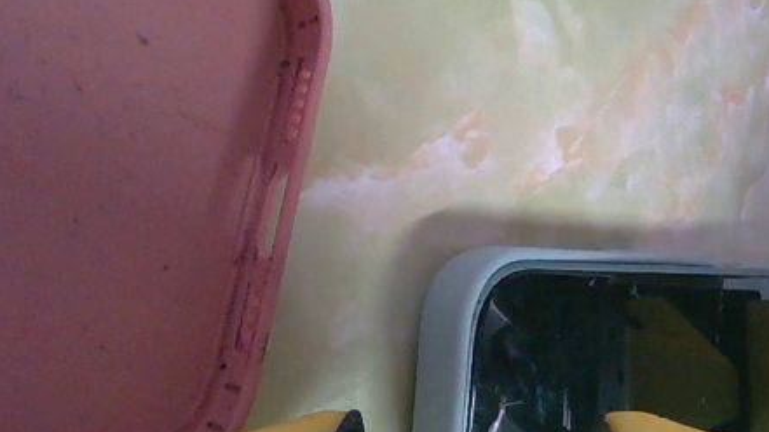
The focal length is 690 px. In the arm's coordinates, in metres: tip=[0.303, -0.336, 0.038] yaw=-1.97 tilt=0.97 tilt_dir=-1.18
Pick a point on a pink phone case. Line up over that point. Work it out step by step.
Pink phone case: at (72, 171)
Going straight down, the gripper lands at: (375, 381)
Gap right in the image ≈ -0.047 m
Gap up in the image ≈ 0.029 m
Image right, in the arm's axes = (cos(yaw), sin(yaw)) = (cos(-1.97), sin(-1.97)) = (-0.389, -0.921)
Image up, in the arm's axes = (-sin(yaw), cos(yaw)) = (0.921, -0.389)
Move = gap right * image right + gap up * image up = -0.047 * (-0.389, -0.921) + 0.029 * (0.921, -0.389) = (0.045, 0.032) m
Goal = tip + move = (0.303, -0.336) + (0.045, 0.032) = (0.348, -0.304) m
Length of the move = sqrt(0.045^2 + 0.032^2) = 0.055 m
Lined up to begin with (within 0.02 m)? 0.055 >= 0.02, so no
